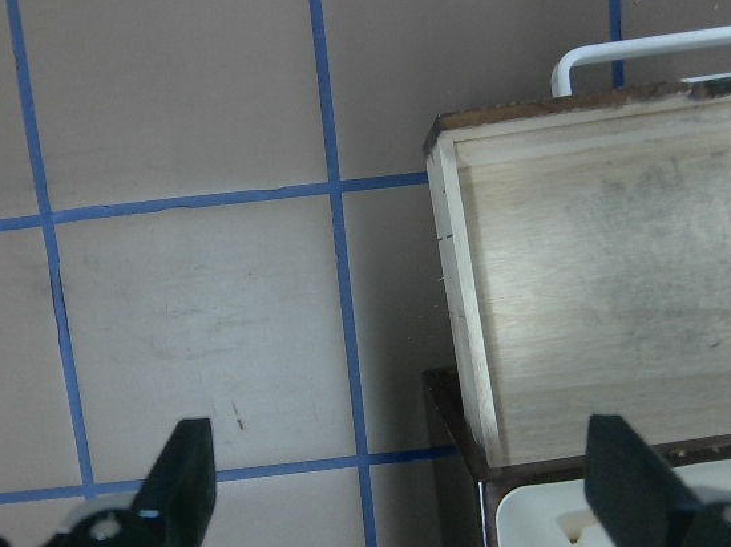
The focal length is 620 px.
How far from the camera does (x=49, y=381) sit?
0.526 metres

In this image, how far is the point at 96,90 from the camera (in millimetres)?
503

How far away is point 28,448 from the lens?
0.531 m

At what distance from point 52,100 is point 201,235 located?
16.3 cm

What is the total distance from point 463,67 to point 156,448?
0.414 meters

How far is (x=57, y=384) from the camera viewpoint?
1.727 feet

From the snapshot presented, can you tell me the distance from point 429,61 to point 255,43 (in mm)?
143

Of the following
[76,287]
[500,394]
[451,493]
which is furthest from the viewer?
[76,287]

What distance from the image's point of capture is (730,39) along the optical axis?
38.0 cm

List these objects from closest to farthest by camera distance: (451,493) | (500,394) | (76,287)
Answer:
(500,394) < (451,493) < (76,287)

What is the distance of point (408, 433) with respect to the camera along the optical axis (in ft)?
1.770

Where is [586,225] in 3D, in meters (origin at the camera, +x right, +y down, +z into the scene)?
(0.145, -0.032, 0.410)

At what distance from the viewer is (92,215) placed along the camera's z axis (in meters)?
0.513

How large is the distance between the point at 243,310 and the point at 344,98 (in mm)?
195

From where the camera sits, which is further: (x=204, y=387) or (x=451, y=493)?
(x=204, y=387)

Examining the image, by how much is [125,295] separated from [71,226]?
0.072 meters

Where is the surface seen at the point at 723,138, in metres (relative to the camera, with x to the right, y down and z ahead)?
(0.236, -0.089, 0.413)

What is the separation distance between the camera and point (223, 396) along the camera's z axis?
0.532 meters

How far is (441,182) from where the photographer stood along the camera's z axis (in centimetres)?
36.5

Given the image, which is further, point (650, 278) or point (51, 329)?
point (51, 329)

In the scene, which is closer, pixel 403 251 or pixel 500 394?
pixel 500 394

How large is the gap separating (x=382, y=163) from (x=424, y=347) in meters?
0.159

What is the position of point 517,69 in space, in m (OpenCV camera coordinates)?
(0.125, -0.167, 0.511)
